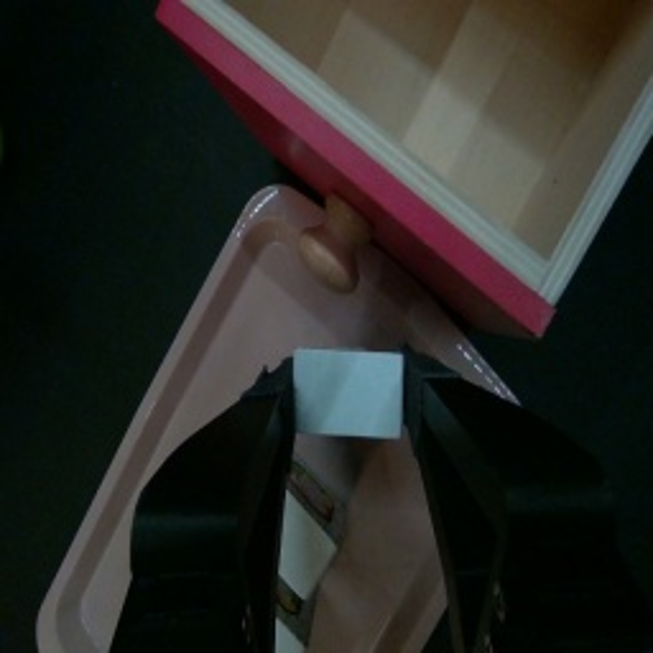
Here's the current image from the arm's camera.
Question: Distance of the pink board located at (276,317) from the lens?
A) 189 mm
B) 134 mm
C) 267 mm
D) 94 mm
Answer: A

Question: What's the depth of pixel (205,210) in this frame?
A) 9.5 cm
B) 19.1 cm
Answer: B

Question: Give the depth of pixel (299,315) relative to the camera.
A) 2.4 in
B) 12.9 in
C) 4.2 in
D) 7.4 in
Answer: D

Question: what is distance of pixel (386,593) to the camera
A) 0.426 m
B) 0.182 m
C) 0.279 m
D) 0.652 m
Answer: B

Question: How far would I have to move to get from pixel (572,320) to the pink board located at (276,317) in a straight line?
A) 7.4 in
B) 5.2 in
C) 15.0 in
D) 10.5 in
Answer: B

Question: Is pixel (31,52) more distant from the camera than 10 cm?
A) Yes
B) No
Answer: A

